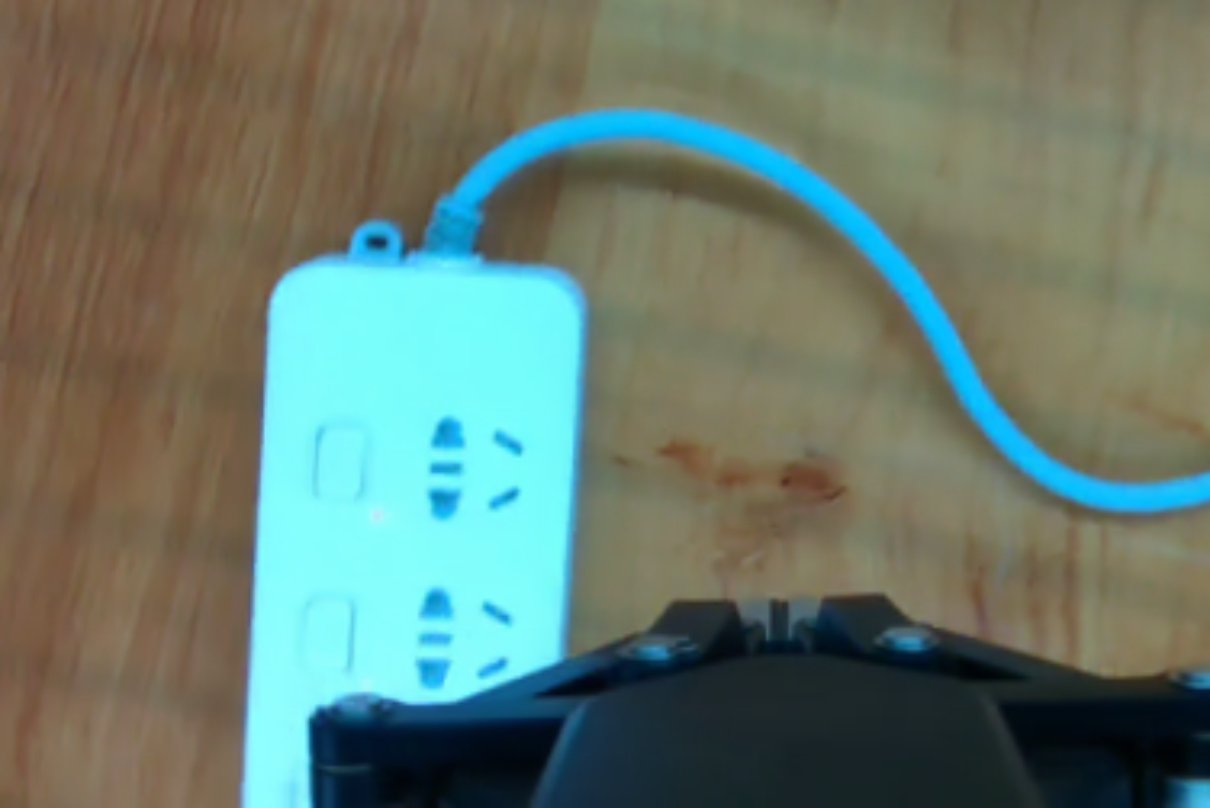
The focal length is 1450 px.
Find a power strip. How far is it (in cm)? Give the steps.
Position in the image: (426, 346)
Opposite edges: (258, 511), (569, 529)
Size in pixels = sqrt((569 - 258)^2 + (529 - 511)^2) = 312 px
True size ≈ 7.4 cm
Distance from the camera = focal length * true size / size in pixels = 1450 * 7.4 / 312 = 34.4 cm
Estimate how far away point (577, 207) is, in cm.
38.2
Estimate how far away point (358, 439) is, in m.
0.352
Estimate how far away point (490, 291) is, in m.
0.355
